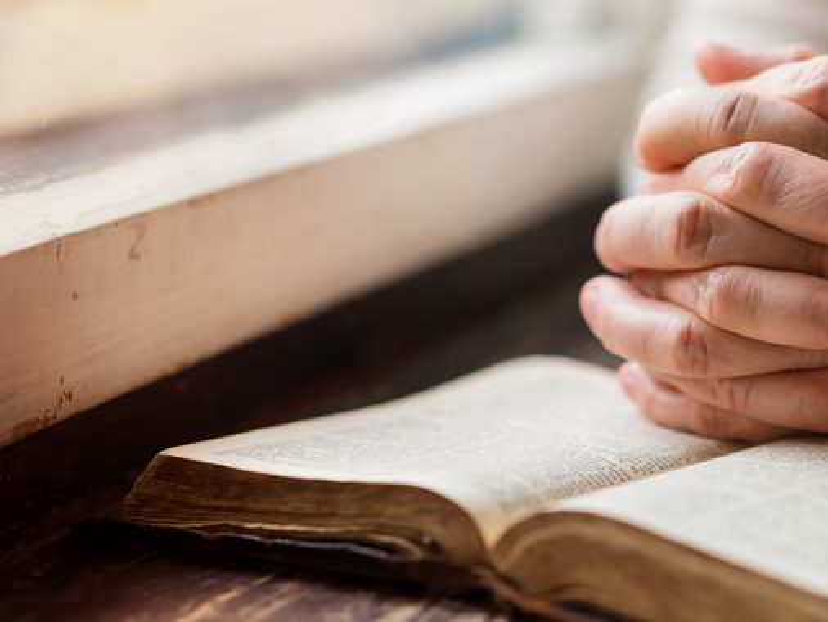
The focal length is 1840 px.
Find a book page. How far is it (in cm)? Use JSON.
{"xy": [478, 441], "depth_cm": 42.2}
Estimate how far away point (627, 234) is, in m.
0.448
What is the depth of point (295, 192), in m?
0.507
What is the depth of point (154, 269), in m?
0.456
